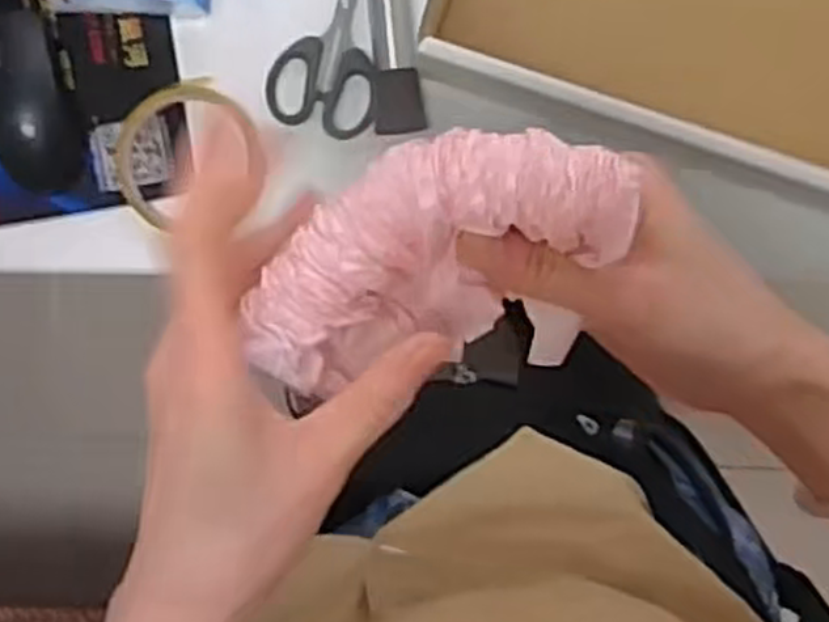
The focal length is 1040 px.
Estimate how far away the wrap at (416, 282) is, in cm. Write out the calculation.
Opposite edges: (251, 364), (624, 159)
Physical size ≈ 14.1 cm
Size in pixels = √((624 - 251)² + (364 - 159)²) = 426 px
Depth = focal length · physical size / size in pixels = 1040 · 14.1 / 426 = 34.4 cm
